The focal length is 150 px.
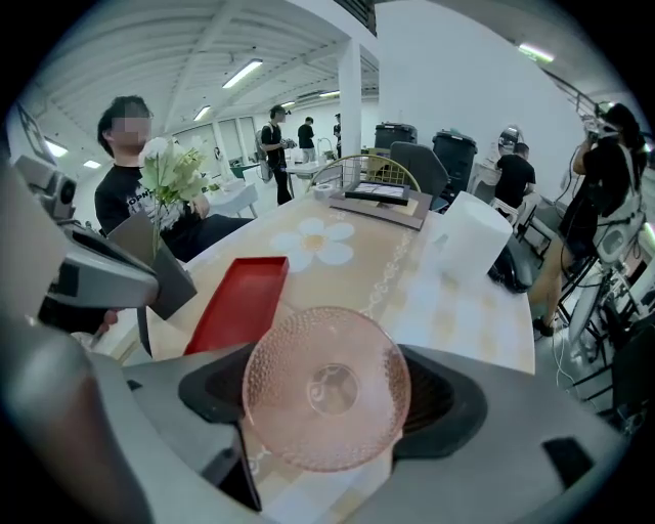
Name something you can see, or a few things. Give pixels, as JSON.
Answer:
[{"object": "pink dimpled glass cup", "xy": [324, 389]}]

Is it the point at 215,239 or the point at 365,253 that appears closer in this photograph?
the point at 365,253

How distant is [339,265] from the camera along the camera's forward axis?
0.246 m

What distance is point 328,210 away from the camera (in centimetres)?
39.4

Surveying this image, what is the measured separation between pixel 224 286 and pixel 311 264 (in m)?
0.147

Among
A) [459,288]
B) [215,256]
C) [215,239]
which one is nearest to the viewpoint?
[459,288]

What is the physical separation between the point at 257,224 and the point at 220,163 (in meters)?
5.183

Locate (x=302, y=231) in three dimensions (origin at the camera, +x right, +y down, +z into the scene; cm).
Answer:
(-5.6, -7.4, 32.8)

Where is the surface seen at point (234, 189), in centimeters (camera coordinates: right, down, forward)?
(-101.1, -82.7, 142.7)

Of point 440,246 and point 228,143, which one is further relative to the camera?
point 228,143

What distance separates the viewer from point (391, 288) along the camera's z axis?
206 millimetres

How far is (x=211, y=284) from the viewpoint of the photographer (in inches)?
9.31

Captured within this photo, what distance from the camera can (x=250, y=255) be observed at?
285 mm

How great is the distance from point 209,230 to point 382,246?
66.7cm

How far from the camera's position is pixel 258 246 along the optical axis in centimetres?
30.4

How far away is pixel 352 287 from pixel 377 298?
1.47 inches

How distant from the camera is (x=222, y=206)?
130.0cm

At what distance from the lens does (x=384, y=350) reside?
6.9 centimetres
